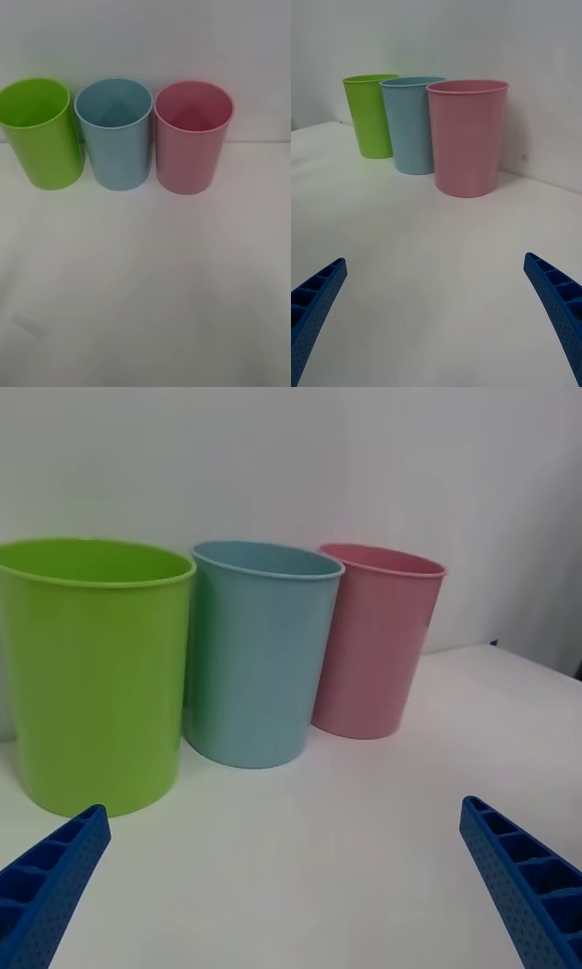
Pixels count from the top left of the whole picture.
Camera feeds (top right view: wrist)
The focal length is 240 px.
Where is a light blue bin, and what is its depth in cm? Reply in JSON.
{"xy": [411, 124], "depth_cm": 55.4}
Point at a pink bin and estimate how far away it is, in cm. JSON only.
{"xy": [467, 137], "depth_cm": 45.3}
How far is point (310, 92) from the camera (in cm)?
118.1
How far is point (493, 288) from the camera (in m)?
0.333
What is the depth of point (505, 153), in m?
0.605
